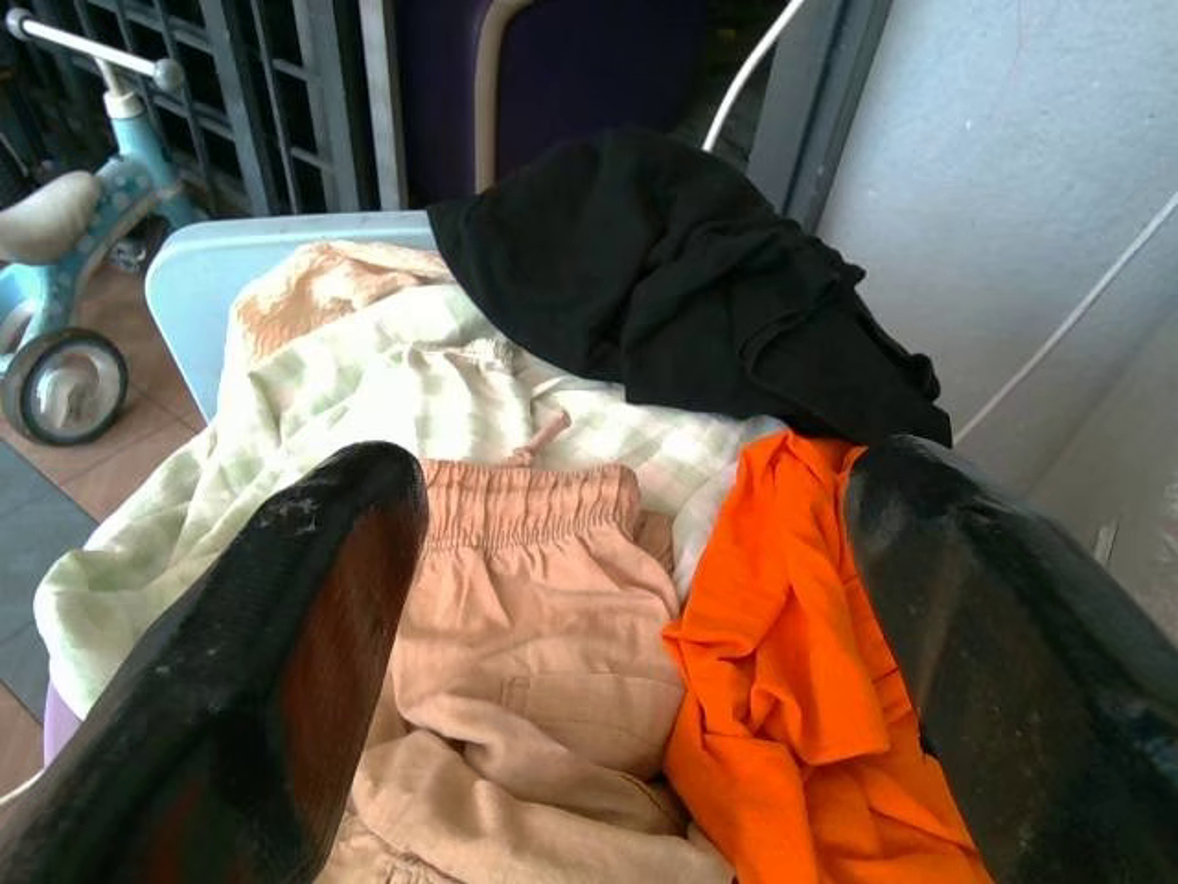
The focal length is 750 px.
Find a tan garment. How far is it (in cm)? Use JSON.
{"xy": [328, 280], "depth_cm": 38.3}
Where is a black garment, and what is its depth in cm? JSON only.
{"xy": [632, 258], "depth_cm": 35.2}
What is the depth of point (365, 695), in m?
0.08
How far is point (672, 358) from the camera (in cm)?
33.6
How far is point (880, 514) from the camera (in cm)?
9.2
